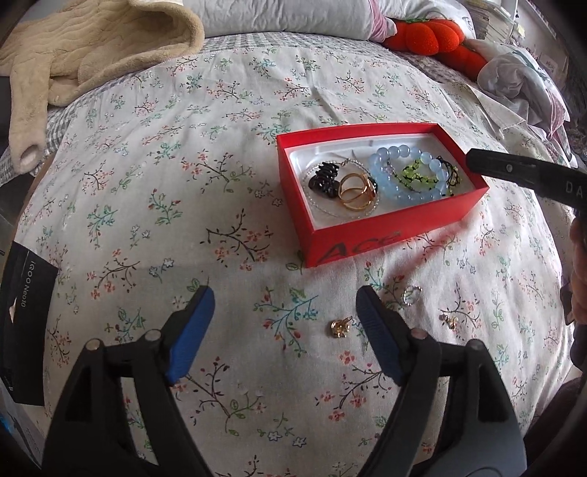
The spot at pixel <247, 313> has a depth from the camera of 15 centimeters.
Looking through the camera, the spot at pixel <162, 186> is about 20 centimeters away.
Taking depth into account, the spot at pixel <213, 84> and the spot at pixel <247, 313> are 37 centimeters apart.
The depth at the spot at pixel <412, 288> is 16 centimeters.
